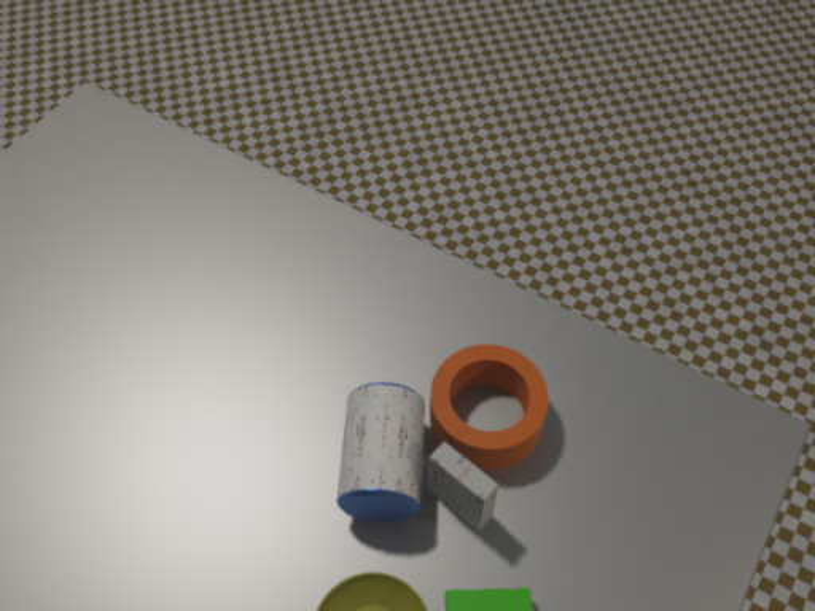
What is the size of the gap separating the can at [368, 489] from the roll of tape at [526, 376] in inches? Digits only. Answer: 0.2
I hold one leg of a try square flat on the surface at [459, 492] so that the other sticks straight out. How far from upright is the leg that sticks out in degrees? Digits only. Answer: 89
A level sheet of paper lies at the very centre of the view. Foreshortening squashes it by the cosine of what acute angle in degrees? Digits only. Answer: 34
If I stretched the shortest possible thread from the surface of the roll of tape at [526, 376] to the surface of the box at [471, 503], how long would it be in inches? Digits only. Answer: 0.8
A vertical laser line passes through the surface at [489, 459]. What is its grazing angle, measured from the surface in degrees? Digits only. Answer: 0
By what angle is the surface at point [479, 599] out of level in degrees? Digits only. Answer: 1
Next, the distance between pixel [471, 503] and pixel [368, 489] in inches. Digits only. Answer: 3.6
